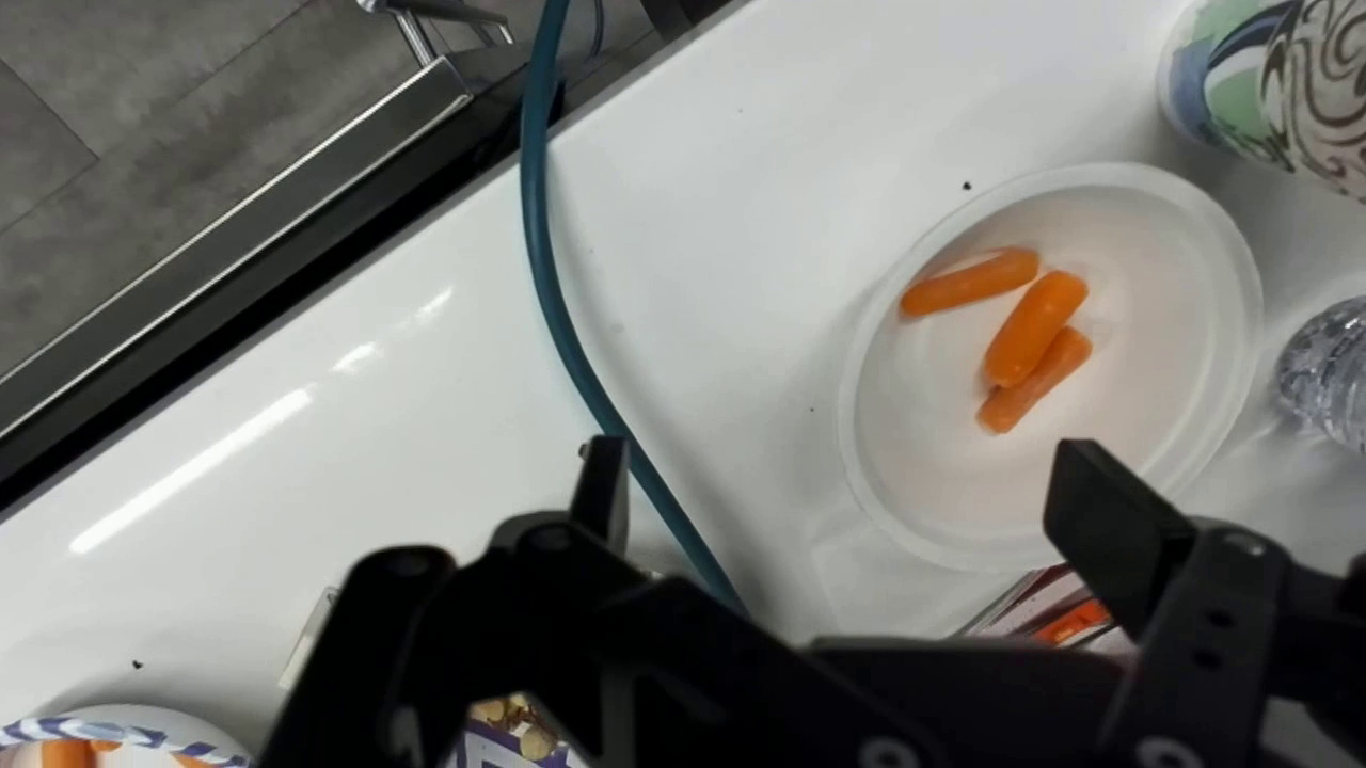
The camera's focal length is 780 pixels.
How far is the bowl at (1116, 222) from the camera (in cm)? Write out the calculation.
Actual size ≈ 15.0 cm
Edges: (848, 480), (1246, 244)
Size in pixels = √((1246 - 848)² + (480 - 244)²) = 463 px
Depth = focal length · actual size / size in pixels = 780 · 15.0 / 463 = 25.3 cm
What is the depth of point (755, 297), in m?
0.298
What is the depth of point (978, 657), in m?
0.094
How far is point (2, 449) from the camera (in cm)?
33.5
